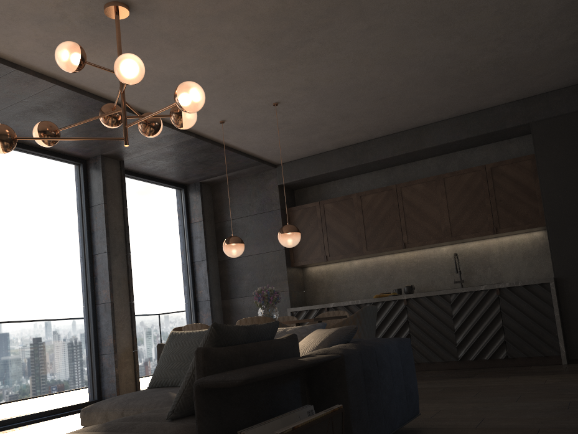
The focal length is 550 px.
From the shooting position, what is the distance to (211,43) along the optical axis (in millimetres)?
4590

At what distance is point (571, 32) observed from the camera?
510 centimetres

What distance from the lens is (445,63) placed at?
5424mm

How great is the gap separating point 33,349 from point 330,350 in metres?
4.22

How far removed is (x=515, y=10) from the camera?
182 inches

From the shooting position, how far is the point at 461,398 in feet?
14.5

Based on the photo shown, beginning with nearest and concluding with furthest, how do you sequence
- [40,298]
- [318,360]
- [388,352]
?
[318,360]
[388,352]
[40,298]

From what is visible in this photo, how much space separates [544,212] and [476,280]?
1.23 meters

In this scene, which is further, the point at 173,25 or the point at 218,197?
the point at 218,197

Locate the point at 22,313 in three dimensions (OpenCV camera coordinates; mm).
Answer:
(-2815, 1017, 5696)

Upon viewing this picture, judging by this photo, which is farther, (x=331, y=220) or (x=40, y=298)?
(x=331, y=220)

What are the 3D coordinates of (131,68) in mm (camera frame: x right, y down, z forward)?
(-968, -906, 3449)

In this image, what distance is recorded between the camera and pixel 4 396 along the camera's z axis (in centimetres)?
533

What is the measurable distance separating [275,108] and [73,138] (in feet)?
9.06

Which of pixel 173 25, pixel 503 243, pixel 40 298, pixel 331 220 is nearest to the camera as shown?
pixel 173 25

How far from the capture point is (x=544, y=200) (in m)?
6.30

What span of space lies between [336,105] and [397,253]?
2.43 metres

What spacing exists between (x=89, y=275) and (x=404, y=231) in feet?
13.1

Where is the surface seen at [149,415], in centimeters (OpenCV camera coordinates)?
(-65, 93, 249)

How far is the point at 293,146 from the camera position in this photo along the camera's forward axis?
7363 millimetres

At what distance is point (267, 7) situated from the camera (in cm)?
418

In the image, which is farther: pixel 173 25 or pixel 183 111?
pixel 173 25

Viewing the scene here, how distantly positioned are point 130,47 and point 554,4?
3404 millimetres
